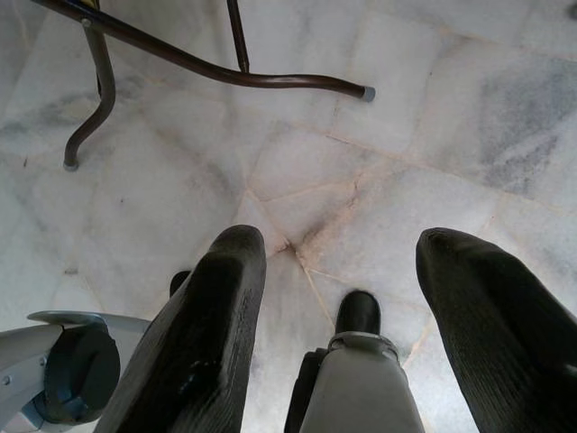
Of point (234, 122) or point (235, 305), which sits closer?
point (235, 305)

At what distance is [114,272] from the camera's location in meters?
0.73

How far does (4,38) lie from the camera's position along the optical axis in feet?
2.91

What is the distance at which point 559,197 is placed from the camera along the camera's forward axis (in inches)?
23.36

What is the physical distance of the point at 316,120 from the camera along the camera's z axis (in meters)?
0.69

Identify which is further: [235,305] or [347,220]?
[347,220]

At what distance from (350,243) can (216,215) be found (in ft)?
0.85

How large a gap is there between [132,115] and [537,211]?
78.9 cm

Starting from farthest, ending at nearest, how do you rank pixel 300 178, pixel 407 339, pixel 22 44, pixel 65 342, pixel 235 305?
pixel 22 44 → pixel 300 178 → pixel 407 339 → pixel 65 342 → pixel 235 305

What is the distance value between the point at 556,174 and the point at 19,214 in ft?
3.47

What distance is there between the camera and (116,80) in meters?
0.79

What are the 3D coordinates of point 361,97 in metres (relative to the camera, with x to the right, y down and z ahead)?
(0.132, -0.211, 0.659)

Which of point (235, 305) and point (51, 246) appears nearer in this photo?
point (235, 305)

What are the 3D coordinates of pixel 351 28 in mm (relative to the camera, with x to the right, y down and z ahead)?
(121, -359, 700)

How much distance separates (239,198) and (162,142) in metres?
0.21

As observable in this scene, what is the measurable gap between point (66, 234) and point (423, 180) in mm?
724

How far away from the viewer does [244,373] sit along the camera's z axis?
2.94 inches

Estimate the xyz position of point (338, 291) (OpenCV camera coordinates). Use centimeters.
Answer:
(8.7, 13.5, 63.2)

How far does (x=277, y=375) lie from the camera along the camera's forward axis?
2.075 ft

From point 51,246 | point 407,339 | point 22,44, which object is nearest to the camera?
point 407,339

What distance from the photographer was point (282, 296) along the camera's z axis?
650 mm

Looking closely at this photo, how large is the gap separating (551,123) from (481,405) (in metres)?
0.70

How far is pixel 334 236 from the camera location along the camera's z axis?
0.65 metres
